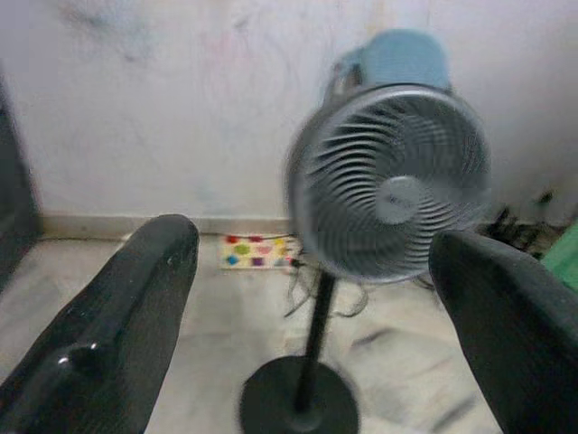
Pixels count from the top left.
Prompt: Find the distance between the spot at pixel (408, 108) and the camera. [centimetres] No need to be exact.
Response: ~41 cm

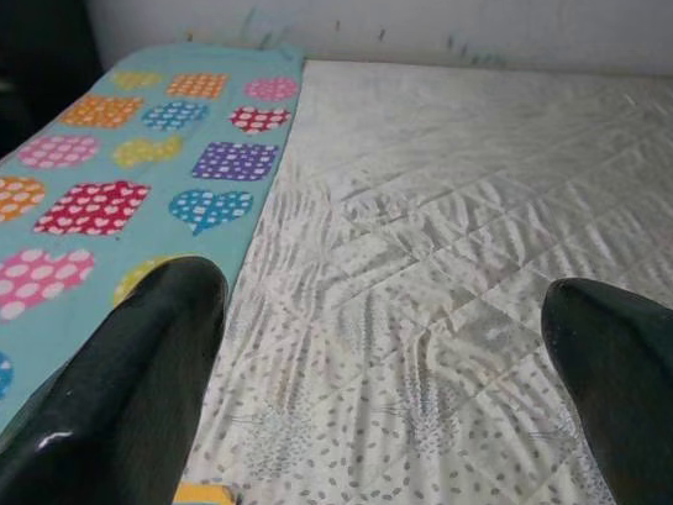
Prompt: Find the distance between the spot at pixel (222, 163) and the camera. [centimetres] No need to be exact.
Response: ~88 cm

